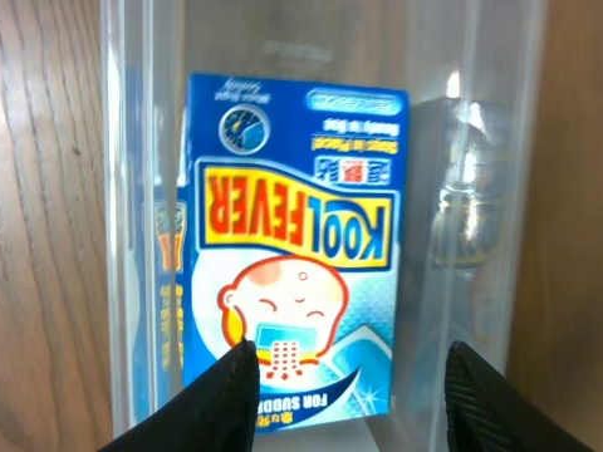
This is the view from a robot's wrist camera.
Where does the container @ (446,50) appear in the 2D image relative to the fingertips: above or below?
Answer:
Above
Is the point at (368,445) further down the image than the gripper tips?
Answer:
Yes
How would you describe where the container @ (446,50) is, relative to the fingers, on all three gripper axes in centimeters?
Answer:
Right 5.4 centimeters / up 6.5 centimeters / forward 18.6 centimeters
